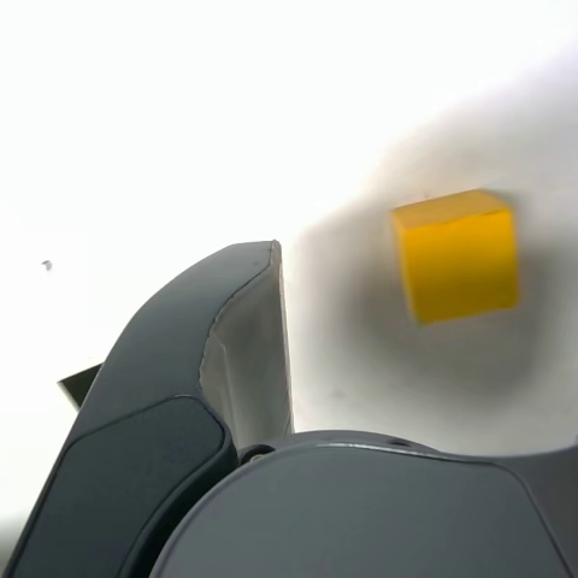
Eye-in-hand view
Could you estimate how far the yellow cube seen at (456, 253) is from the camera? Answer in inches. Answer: Looks like 7.1 inches.
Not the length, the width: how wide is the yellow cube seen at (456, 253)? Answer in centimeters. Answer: That'd be about 4.4 centimeters.
